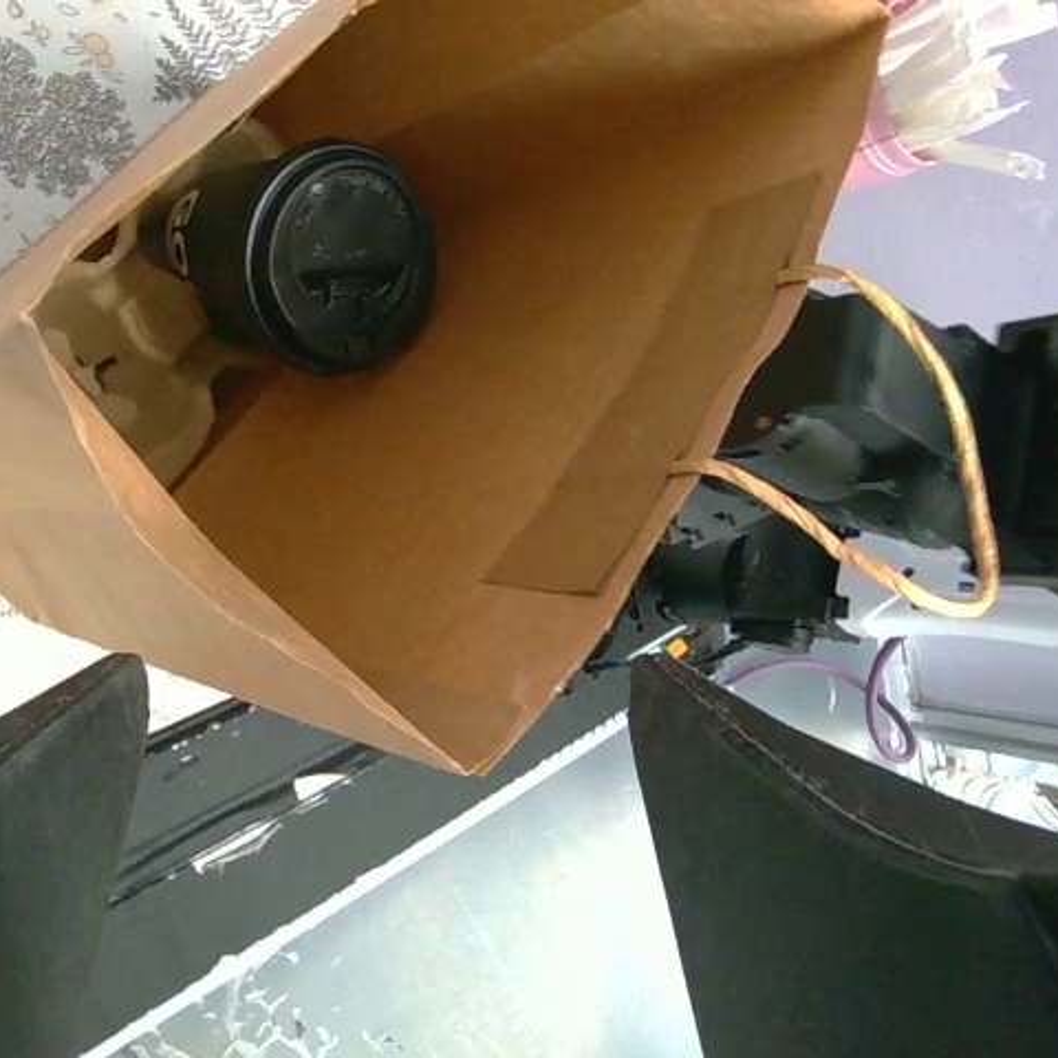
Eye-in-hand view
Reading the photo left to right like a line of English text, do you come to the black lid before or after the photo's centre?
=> before
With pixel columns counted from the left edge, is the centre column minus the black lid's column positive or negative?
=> positive
